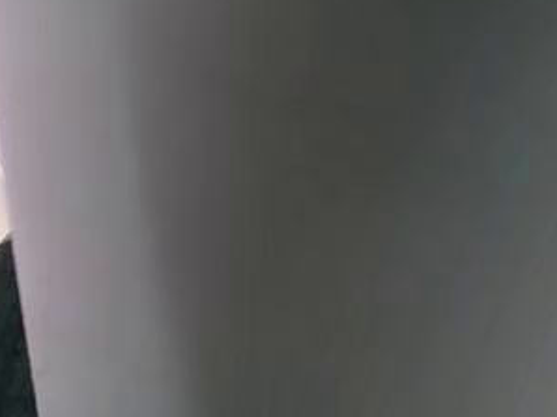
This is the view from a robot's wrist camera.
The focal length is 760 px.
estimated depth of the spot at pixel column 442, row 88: 1.9 in
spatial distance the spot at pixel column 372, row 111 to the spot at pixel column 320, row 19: 0.3 in
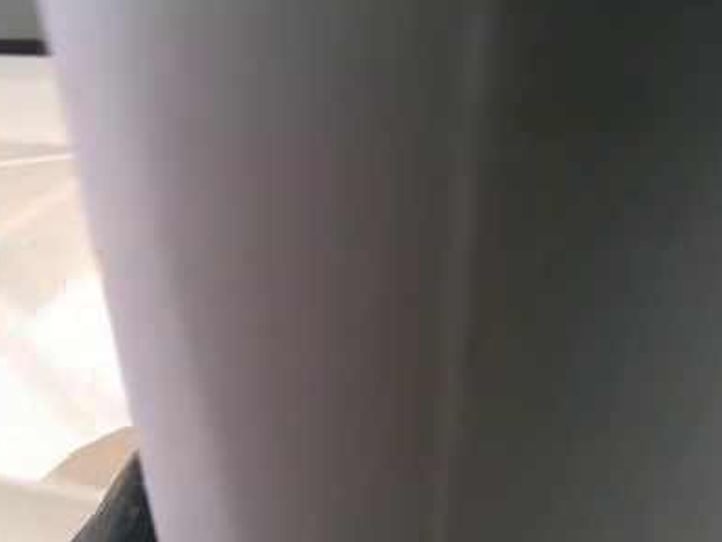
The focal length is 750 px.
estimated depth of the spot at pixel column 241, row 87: 1.6 in
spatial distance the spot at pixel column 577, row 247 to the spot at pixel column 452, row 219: 0.3 in
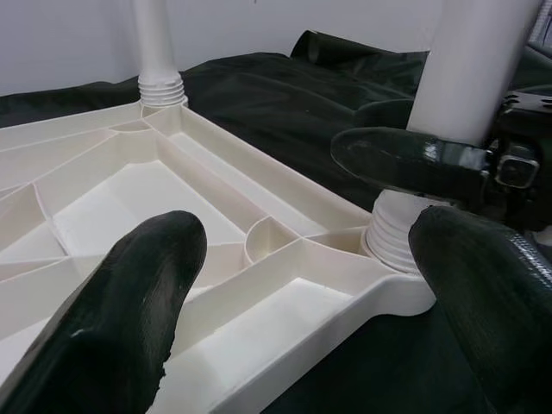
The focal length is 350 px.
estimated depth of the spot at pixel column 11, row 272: 7.3 in
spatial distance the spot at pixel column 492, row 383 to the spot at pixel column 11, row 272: 8.7 in
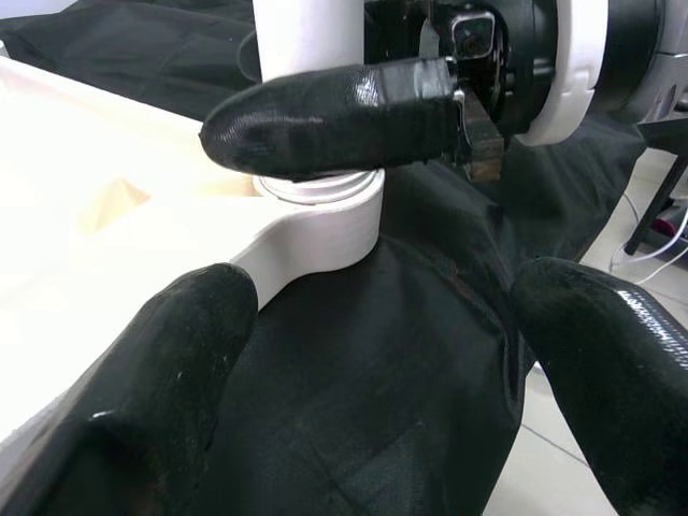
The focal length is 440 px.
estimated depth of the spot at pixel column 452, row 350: 6.0 in
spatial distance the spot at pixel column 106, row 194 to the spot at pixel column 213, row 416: 6.2 in
